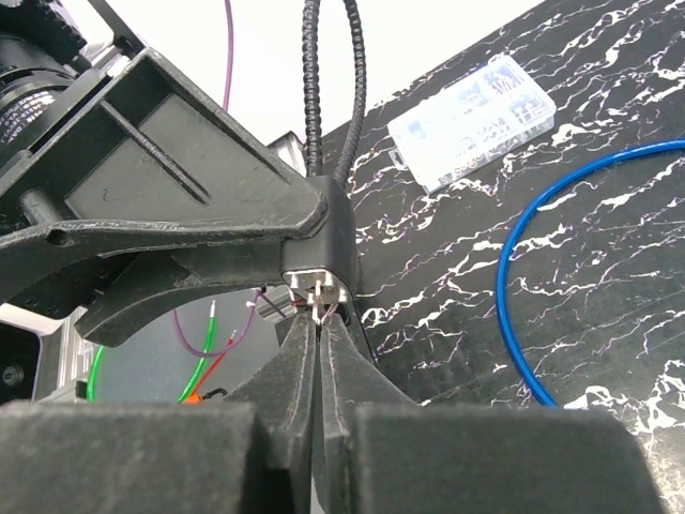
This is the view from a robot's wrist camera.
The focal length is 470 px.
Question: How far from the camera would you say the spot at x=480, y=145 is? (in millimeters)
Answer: 651 millimeters

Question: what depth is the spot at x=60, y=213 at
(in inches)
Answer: 5.5 inches

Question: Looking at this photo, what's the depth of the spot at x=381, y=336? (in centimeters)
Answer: 60.7 centimeters

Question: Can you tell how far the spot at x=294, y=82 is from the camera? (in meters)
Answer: 0.796 meters

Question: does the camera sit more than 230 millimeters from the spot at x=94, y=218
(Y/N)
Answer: N

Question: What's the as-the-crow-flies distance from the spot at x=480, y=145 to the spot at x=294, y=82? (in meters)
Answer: 0.341 meters

